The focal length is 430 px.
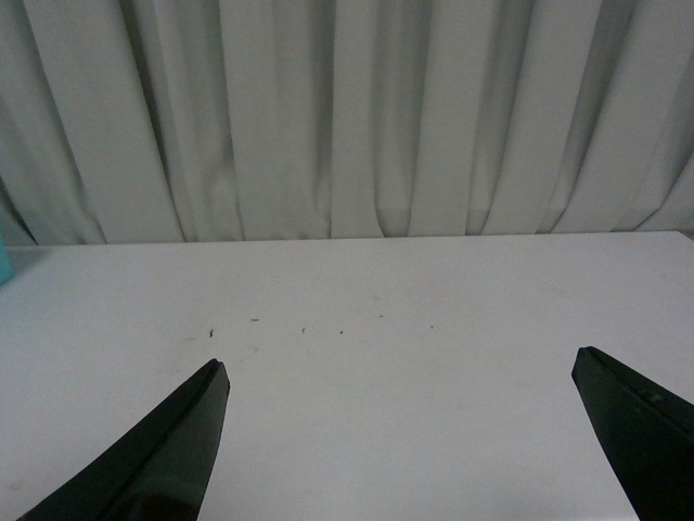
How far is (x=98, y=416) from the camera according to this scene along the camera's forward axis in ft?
1.360

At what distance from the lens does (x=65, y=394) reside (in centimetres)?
43.9

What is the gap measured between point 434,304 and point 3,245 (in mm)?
604

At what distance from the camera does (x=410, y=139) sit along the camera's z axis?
59.8 centimetres

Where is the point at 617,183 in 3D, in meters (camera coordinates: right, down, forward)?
(0.394, -0.119, 0.624)

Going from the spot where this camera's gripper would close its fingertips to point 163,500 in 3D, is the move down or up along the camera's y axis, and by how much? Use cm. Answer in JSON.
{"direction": "down", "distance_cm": 1.9}

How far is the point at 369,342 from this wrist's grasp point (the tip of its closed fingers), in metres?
0.407

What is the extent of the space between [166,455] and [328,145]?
1.800 ft

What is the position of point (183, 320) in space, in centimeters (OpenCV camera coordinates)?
(-20.6, 6.9, 54.2)

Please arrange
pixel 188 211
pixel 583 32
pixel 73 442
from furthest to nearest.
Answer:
pixel 188 211, pixel 583 32, pixel 73 442

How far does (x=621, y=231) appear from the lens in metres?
0.740

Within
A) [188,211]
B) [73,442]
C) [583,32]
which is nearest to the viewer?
[73,442]

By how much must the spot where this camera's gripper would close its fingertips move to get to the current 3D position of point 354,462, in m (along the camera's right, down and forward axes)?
(-0.002, 0.146, 0.267)

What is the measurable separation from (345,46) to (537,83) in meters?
0.248

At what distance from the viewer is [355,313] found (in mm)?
555

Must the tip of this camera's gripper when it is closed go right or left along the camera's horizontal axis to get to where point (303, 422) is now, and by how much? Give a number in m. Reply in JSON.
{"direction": "left", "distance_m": 0.049}

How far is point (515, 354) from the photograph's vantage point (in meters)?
0.482

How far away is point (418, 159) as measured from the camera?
59.2 cm

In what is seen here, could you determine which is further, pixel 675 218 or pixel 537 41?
pixel 675 218

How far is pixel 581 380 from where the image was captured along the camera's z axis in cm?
9.5

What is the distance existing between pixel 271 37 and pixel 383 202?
0.265 m

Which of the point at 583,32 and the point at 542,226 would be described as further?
the point at 542,226

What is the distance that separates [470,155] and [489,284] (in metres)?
0.183

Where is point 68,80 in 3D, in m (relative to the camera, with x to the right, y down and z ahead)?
(-0.337, -0.224, 0.517)

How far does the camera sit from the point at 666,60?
52.8 centimetres

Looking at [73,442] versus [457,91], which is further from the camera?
[457,91]

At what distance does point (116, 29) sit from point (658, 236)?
87.2cm
